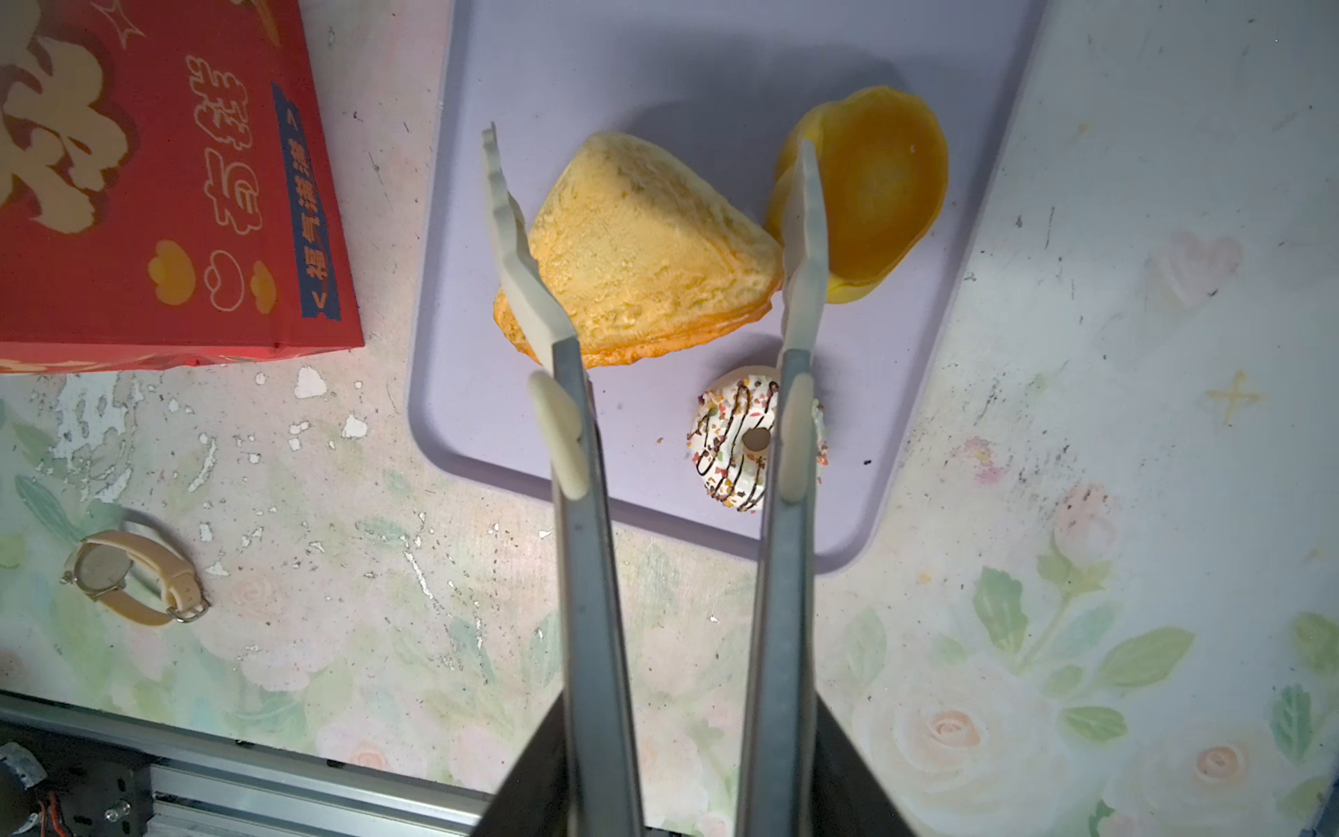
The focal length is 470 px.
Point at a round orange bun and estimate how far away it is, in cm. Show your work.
Pixel: (876, 189)
Edge pixels: (805, 115), (913, 247)
Span in the image = sqrt((913 - 805)**2 + (247 - 115)**2) = 171 px
True span ~ 7.2 cm
Distance from the camera = focal length * true span / span in the image = 470 * 7.2 / 171 = 19.8 cm
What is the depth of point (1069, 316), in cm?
24.2
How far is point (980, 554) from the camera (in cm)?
26.7
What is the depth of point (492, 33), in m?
0.237
